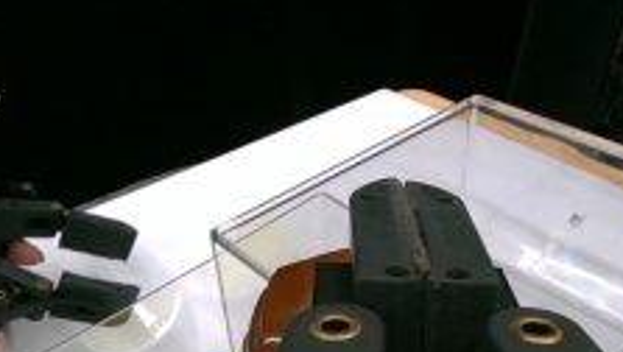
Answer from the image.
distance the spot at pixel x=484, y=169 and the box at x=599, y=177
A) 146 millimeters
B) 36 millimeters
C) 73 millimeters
C
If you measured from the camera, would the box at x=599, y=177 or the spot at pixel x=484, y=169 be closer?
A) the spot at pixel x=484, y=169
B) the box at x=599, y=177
B
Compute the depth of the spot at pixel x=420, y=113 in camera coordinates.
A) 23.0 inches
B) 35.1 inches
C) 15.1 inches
A
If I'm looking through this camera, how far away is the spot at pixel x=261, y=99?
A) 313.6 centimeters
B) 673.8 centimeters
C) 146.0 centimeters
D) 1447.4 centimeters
C
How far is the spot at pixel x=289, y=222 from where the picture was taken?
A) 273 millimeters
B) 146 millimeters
A
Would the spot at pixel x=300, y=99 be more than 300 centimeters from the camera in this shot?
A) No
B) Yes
A
